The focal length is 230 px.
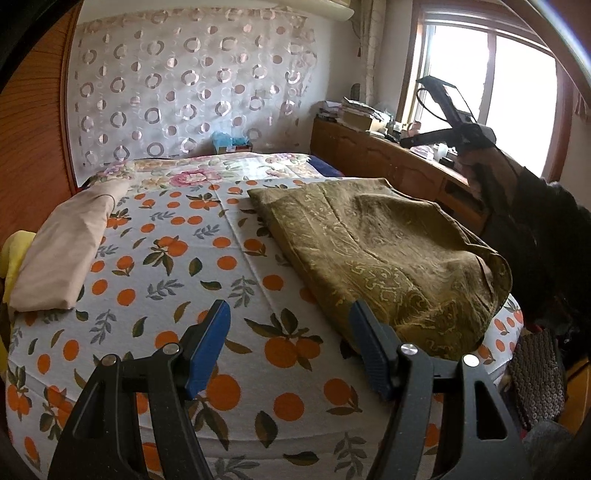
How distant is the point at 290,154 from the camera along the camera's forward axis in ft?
4.580

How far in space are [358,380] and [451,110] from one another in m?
0.308

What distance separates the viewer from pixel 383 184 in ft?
1.358

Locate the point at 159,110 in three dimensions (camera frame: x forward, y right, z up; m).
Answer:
(1.346, -1.026, 1.091)

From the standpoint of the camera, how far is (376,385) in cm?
7.1

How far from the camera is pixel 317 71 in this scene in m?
1.663

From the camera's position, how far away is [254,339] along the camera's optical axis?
16.1 centimetres

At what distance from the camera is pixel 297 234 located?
0.245 m

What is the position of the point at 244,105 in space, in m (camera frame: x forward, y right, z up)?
(1.645, -0.381, 1.226)

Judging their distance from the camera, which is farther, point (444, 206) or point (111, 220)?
point (444, 206)

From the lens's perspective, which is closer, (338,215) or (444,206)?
(338,215)

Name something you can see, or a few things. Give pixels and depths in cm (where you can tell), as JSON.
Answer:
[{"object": "bright window", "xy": [498, 92]}, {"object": "yellow cloth", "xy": [15, 251]}, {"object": "olive-green patterned garment", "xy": [388, 258], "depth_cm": 23.5}, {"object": "beige garment", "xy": [62, 254]}, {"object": "orange-print bed sheet", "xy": [177, 266], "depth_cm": 20.6}]

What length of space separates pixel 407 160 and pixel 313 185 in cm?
127.9

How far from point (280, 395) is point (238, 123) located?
2.033 m

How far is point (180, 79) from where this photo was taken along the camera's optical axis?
126.4cm

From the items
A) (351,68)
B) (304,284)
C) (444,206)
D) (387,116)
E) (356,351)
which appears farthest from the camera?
(351,68)

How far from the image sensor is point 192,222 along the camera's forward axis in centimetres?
26.8

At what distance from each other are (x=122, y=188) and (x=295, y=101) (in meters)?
1.973
